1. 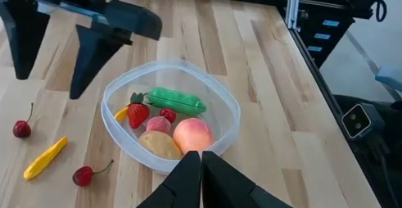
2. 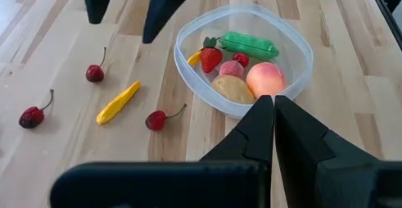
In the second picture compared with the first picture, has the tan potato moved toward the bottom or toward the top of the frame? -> toward the top
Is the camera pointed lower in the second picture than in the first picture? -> yes
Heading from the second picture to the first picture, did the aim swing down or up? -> up
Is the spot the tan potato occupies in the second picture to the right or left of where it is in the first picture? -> right
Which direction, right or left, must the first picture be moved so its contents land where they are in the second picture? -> right
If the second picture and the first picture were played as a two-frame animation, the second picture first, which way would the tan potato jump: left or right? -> left
